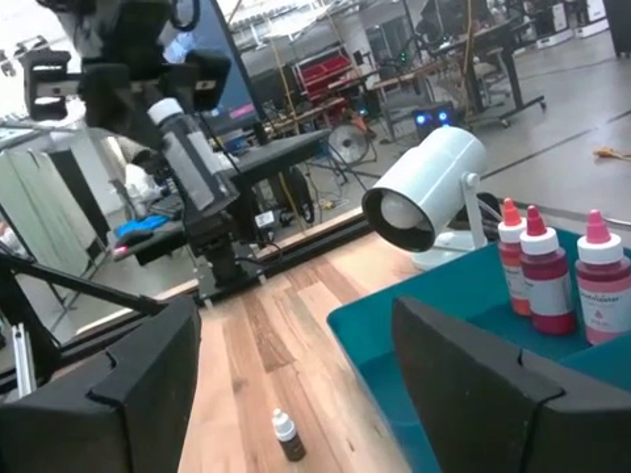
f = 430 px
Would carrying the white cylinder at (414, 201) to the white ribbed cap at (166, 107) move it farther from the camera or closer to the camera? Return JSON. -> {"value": "closer"}
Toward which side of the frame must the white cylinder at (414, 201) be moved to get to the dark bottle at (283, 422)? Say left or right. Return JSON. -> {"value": "left"}
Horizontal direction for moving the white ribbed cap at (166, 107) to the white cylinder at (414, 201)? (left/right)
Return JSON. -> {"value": "right"}
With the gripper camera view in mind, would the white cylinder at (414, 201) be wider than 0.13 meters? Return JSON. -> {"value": false}
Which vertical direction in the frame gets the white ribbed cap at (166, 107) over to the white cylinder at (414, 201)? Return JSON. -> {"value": "down"}
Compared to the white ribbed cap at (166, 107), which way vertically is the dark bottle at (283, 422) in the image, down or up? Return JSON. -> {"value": "down"}
